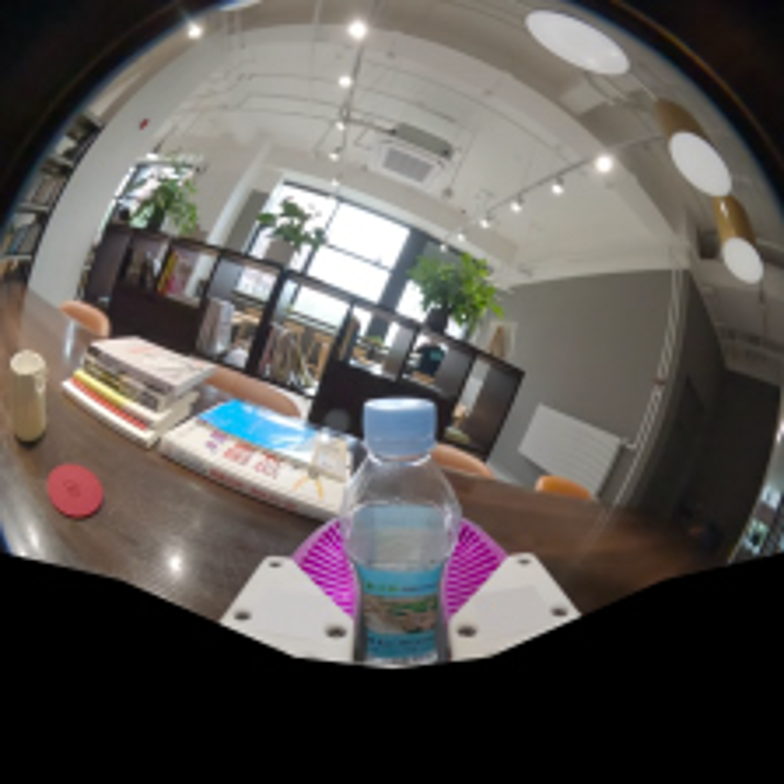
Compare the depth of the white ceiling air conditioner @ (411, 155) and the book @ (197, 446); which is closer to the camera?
The book.
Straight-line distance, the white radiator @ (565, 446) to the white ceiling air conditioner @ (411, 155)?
About 379.4 centimetres.
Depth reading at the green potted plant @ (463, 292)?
About 169.3 centimetres.
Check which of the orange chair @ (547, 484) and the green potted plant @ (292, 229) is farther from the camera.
The green potted plant.
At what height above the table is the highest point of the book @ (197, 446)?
About 2.9 centimetres.
